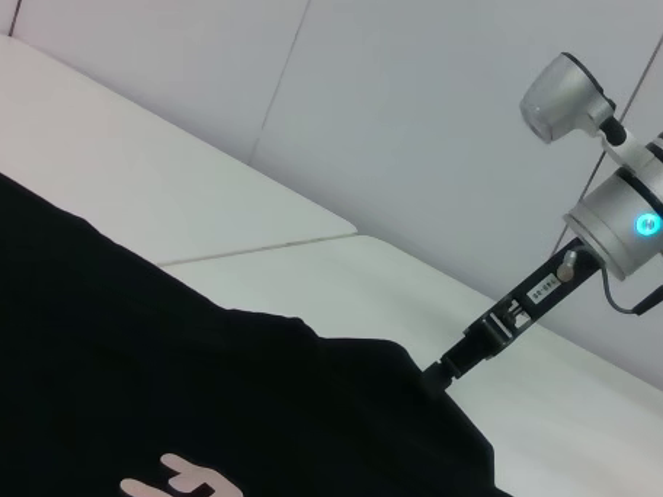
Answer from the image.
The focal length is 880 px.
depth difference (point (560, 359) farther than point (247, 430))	13.7 inches
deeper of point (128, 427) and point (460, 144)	point (460, 144)
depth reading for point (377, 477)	19.4 inches
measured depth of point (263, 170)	41.2 inches
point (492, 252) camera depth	37.0 inches
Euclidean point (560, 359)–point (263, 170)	16.3 inches
